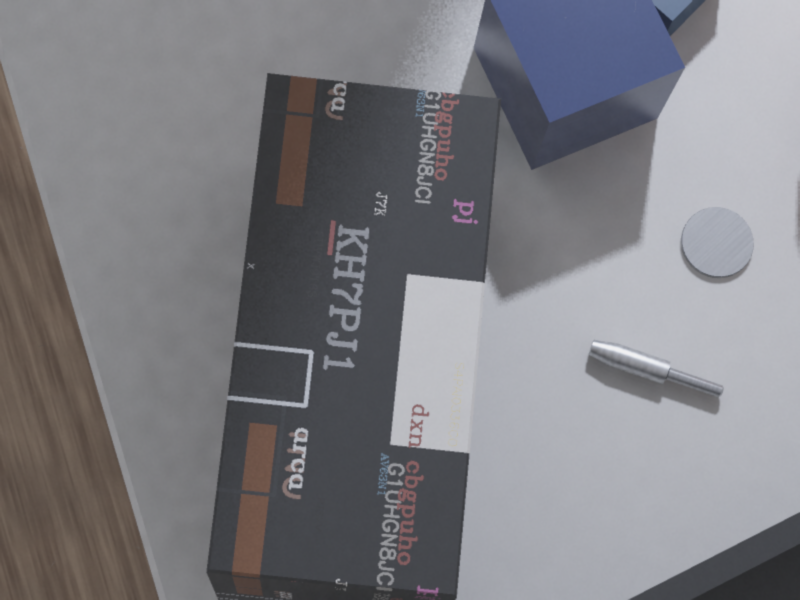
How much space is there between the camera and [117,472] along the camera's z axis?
1493 mm

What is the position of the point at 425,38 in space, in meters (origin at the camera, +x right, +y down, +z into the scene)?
(0.008, -0.084, 0.607)

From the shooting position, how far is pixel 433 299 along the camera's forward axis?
19.91 inches

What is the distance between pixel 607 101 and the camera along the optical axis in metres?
0.560

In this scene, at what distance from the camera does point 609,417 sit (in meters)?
0.580

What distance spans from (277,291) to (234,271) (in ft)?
0.273

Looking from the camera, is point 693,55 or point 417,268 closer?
point 417,268

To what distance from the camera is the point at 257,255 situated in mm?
506

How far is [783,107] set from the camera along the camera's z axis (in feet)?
1.994

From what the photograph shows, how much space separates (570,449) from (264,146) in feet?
0.456

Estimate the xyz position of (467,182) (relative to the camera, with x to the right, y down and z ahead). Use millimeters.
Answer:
(18, -32, 514)

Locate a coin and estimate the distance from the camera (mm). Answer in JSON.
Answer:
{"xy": [717, 242], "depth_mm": 593}

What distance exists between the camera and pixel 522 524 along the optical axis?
1.871 feet

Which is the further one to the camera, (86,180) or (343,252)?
(86,180)

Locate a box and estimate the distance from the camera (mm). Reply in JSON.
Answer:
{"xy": [355, 345], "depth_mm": 501}

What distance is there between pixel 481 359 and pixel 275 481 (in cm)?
11.1

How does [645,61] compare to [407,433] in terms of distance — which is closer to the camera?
[407,433]

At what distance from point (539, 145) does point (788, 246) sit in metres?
0.087

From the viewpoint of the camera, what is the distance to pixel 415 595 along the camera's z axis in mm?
491
